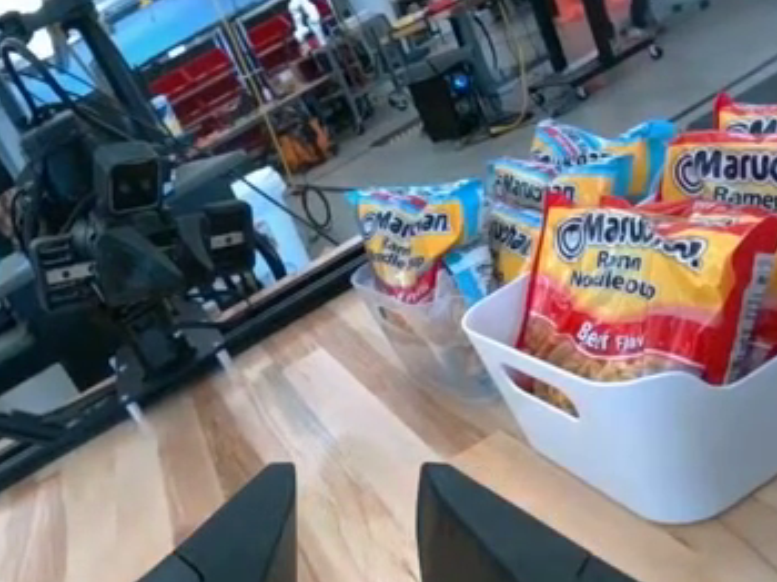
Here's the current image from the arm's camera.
Please estimate the fingertips' distance from the white bin located at (673, 443). Measure in cm.

Approximately 22.4 cm.

Is the packet located at (418, 221) within 3 cm of the gripper's line of approach? Answer yes or no.

No.

Distance the end effector must still advance to draw level with the packet located at (418, 221)? Measure in cm.

Approximately 36.0 cm.

